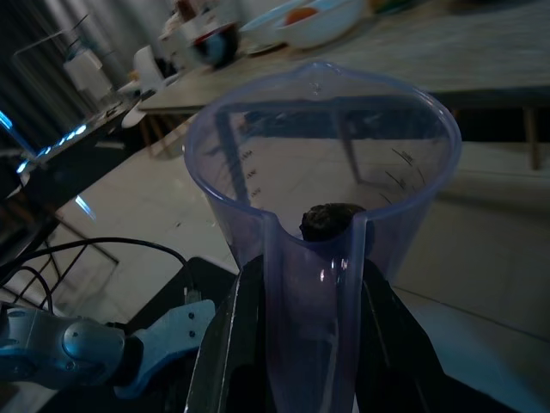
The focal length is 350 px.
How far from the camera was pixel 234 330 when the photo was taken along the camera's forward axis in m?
0.069

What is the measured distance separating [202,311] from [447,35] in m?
0.400

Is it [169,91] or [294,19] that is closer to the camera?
[294,19]

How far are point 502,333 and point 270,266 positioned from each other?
101.4 centimetres

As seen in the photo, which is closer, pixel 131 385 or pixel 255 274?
pixel 255 274

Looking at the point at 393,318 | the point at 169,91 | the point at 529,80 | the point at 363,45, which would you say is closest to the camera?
the point at 393,318

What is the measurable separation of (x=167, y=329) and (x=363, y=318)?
0.996ft

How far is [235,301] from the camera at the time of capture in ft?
0.247

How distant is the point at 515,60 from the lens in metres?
0.280

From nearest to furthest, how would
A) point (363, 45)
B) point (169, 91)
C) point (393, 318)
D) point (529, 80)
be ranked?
1. point (393, 318)
2. point (529, 80)
3. point (363, 45)
4. point (169, 91)

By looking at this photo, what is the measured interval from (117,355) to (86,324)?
0.040 m

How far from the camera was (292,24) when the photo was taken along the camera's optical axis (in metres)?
0.592

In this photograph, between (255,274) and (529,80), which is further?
(529,80)

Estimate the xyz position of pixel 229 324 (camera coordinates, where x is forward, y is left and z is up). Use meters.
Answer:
(0.071, 0.009, -0.025)

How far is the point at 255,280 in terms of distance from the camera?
80 mm

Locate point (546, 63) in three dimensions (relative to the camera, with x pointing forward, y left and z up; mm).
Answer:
(256, -202, 104)

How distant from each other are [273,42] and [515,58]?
51.9 cm

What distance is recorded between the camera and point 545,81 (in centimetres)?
23.7

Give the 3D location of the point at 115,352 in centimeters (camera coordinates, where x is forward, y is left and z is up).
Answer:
(32.1, 14.7, -13.7)

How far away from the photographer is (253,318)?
0.071m

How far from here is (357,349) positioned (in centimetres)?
7.7

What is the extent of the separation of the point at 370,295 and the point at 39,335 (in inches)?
12.81

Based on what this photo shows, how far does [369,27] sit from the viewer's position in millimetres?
551
